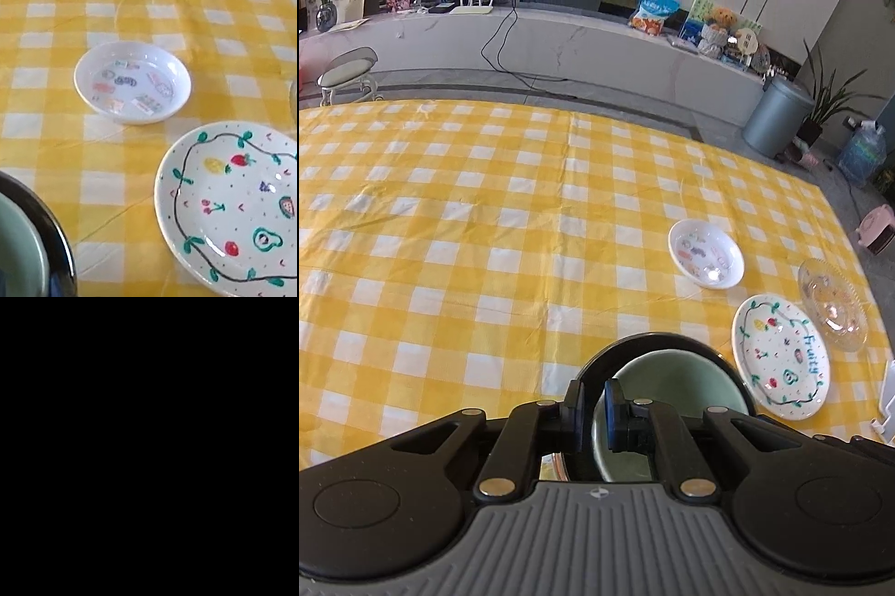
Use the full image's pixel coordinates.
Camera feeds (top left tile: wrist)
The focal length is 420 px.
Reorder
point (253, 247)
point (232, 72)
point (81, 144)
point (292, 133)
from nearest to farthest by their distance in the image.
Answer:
1. point (253, 247)
2. point (81, 144)
3. point (292, 133)
4. point (232, 72)

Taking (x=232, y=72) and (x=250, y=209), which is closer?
(x=250, y=209)

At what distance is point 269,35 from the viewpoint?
0.424 meters

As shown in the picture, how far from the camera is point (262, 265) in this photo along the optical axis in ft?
0.839

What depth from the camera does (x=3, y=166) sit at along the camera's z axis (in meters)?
0.284

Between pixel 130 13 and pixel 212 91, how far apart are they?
4.99 inches

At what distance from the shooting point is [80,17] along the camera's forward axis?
0.404m

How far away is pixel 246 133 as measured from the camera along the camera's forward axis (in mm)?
316

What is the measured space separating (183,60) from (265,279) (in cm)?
20.4

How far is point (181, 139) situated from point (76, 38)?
15.2 cm

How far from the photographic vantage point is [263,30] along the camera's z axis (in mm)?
428

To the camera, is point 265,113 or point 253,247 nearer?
point 253,247

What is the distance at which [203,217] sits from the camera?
272 millimetres

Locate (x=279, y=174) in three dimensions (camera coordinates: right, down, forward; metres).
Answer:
(0.097, 0.017, 0.304)

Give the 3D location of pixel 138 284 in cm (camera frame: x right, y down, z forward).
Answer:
(-0.4, 7.9, 24.4)

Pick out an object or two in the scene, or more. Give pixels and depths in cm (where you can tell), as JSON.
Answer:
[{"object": "small white sticker dish", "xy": [133, 82], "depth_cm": 34.7}, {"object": "black bowl", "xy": [56, 232]}]

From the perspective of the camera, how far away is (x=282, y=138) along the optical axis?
31.6 centimetres

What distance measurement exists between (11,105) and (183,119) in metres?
0.134
